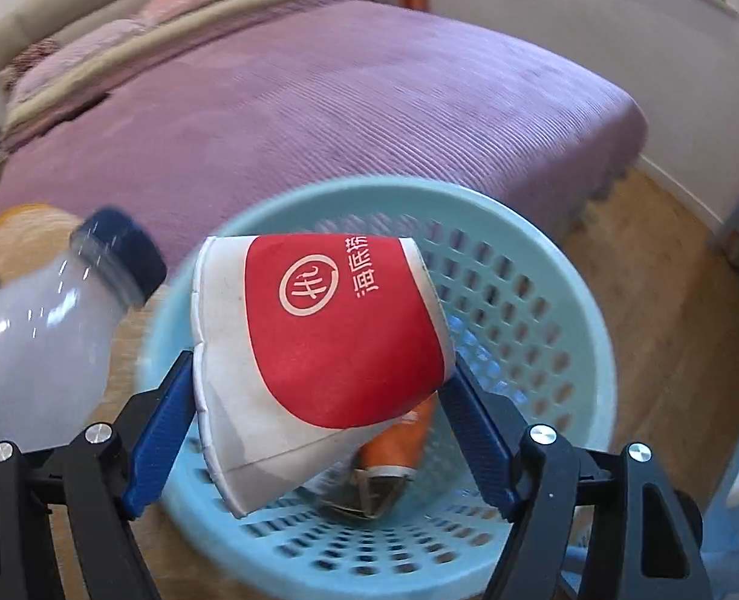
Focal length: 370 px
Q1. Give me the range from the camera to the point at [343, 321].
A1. 10.0 cm

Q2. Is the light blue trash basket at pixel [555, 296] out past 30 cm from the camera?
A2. no

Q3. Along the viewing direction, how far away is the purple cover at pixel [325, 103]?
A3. 67.9 cm

